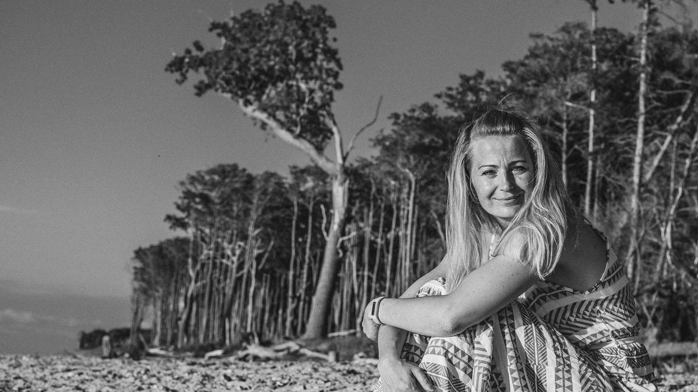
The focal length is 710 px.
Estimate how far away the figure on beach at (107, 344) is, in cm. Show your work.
Endpoints: (105, 334), (107, 358)
Real span ≈ 30.1 cm
Span in pixels = √((107 - 105)² + (358 - 334)²) = 24 px
Distance = focal length · real span / span in pixels = 710 · 30.1 / 24 = 890.5 cm
